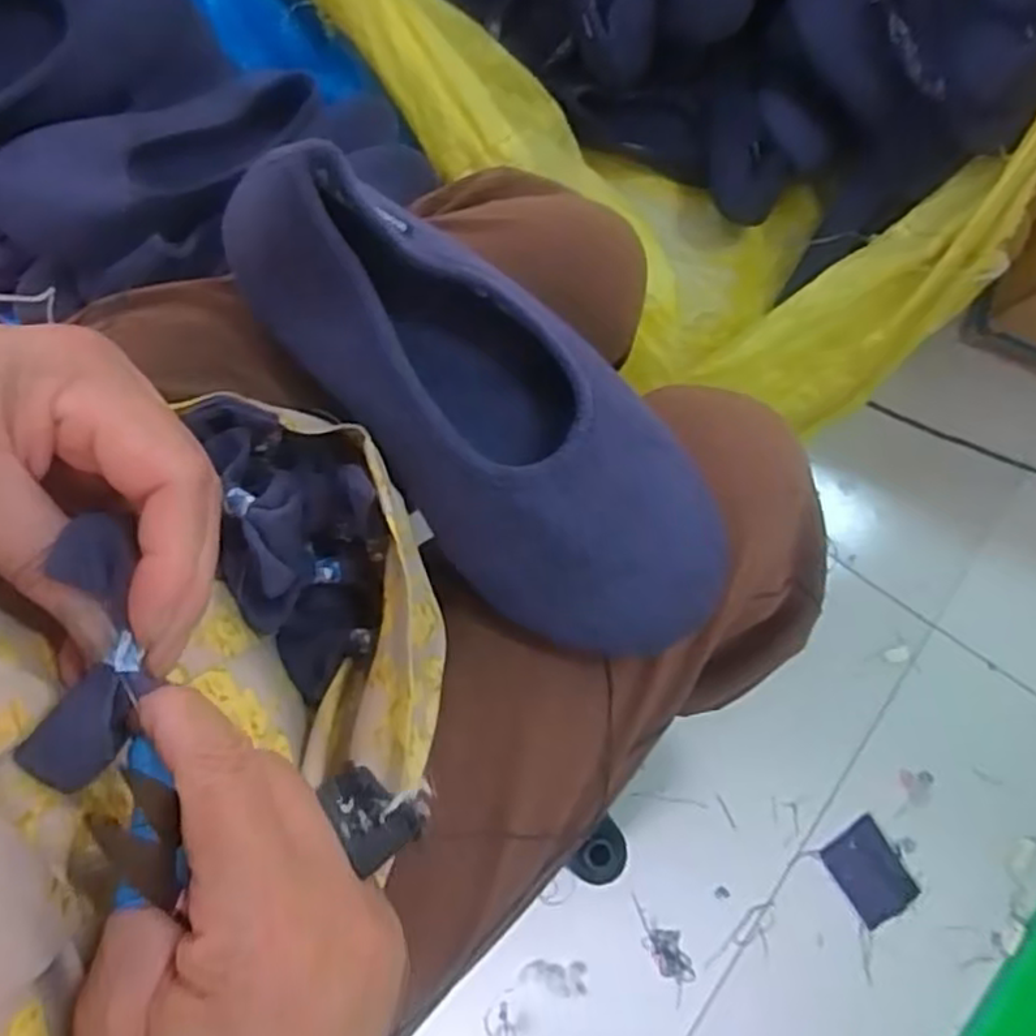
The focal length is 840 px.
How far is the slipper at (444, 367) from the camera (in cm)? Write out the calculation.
Edges: (258, 158), (680, 641)
True size across the view ≈ 25.5 cm
Apparent size = √((680 - 258)² + (641 - 158)²) = 641 px
Depth = focal length · true size / apparent size = 840 · 25.5 / 641 = 33.4 cm
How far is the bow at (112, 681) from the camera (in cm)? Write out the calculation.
Edges: (114, 514), (69, 794)
True size across the view ≈ 7.5 cm
Apparent size = √((114 - 69)² + (794 - 514)²) = 284 px
Depth = focal length · true size / apparent size = 840 · 7.5 / 284 = 22.2 cm
